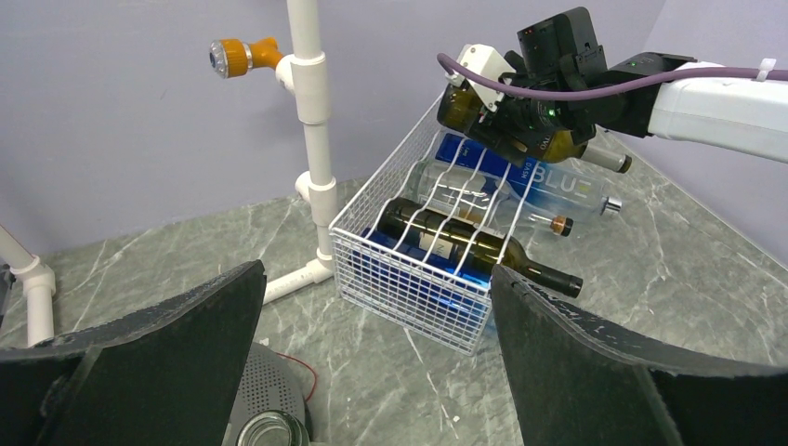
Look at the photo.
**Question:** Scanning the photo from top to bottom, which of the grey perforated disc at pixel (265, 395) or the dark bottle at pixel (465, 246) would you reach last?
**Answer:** the grey perforated disc

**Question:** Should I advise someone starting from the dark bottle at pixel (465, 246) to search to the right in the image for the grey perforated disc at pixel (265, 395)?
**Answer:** no

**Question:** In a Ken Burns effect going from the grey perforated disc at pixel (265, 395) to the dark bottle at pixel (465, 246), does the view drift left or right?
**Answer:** right

